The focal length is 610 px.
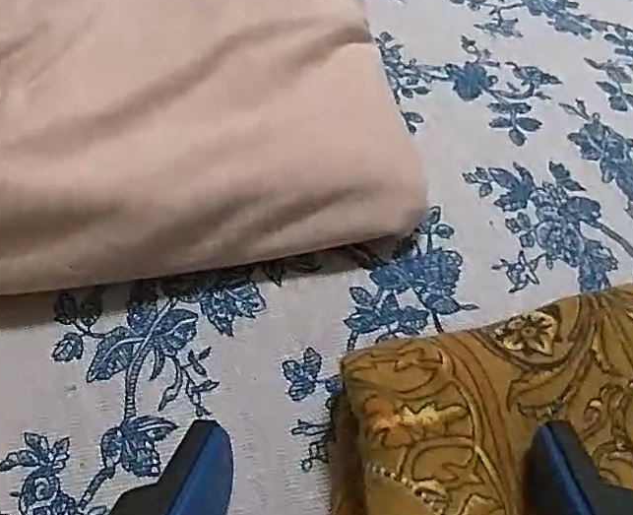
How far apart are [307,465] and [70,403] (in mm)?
56

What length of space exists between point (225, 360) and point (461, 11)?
0.183 metres

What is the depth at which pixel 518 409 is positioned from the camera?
0.114 metres

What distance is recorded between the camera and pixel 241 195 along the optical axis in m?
0.141

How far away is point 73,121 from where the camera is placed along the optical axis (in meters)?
0.147

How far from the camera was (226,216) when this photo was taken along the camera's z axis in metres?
0.141

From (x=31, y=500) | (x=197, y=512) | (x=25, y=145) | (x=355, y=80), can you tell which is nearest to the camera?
(x=197, y=512)

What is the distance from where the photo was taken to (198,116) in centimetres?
15.1

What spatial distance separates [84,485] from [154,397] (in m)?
0.026

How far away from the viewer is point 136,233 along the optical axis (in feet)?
0.450

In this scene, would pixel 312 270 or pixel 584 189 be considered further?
pixel 584 189

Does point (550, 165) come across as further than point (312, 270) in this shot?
Yes

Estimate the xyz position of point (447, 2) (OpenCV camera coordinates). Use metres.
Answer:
(0.054, -0.111, 0.244)

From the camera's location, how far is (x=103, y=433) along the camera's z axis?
126mm

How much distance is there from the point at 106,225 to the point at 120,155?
0.71 inches

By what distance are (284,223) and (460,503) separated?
7.6 centimetres

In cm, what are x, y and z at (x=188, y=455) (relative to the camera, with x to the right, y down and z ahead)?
(-2.3, 3.4, 10.1)

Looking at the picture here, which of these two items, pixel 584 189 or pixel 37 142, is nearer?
pixel 37 142

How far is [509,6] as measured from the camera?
24.6 centimetres

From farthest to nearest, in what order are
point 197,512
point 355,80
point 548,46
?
1. point 548,46
2. point 355,80
3. point 197,512

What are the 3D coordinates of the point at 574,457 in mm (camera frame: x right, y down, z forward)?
(43, 34, 93)

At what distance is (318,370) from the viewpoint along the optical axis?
0.445ft

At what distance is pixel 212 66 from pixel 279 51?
20 mm
